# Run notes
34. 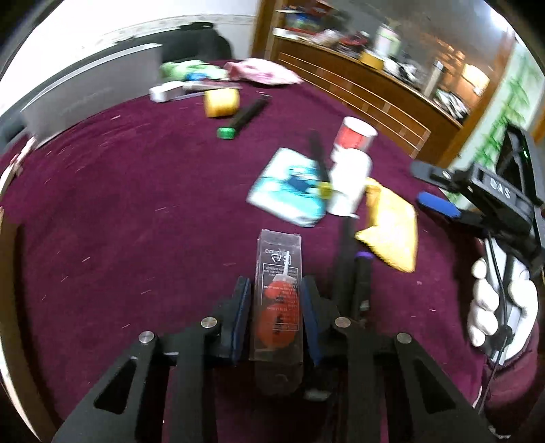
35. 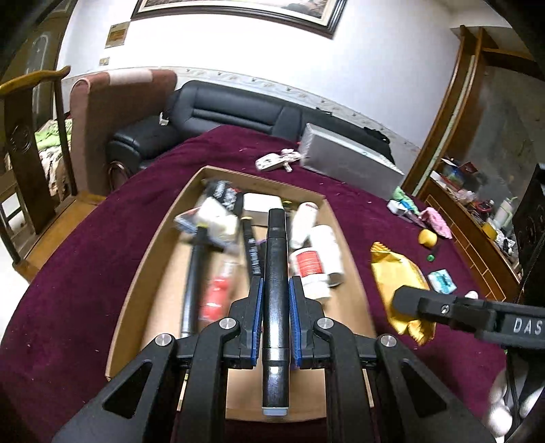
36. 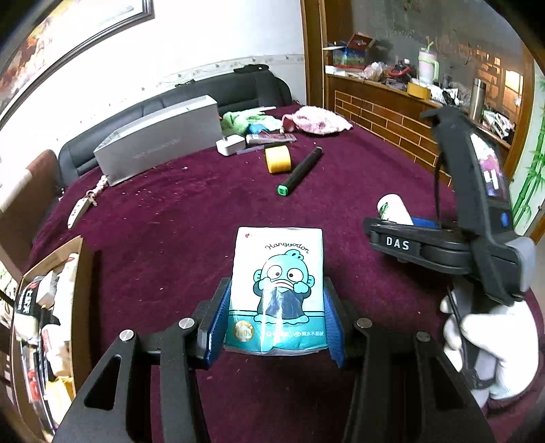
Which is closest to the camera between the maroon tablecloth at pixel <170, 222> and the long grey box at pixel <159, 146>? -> The maroon tablecloth.
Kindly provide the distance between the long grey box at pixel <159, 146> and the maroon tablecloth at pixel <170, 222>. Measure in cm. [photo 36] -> 20.3 cm.
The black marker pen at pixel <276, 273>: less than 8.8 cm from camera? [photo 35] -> Nope.
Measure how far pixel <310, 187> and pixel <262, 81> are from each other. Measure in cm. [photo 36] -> 133.1 cm.
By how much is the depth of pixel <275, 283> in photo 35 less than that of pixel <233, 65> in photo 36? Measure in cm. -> 106.6 cm.
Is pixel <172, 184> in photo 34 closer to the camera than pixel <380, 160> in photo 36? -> Yep.
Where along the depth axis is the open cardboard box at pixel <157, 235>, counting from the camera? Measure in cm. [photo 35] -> 16.5 cm.
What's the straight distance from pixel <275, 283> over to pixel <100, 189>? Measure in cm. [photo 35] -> 139.8 cm.
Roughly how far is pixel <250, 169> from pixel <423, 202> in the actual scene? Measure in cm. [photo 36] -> 27.6 cm.
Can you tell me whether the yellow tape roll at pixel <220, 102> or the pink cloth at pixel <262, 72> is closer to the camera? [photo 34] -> The yellow tape roll.
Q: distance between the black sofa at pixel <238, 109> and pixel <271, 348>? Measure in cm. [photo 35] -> 148.0 cm.
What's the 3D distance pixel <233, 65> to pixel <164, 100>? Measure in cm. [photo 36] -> 59.0 cm.
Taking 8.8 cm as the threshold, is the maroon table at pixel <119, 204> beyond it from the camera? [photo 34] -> Yep.
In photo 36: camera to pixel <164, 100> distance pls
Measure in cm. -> 102.9 cm.
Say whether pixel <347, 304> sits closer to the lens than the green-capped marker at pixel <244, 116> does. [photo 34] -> Yep.
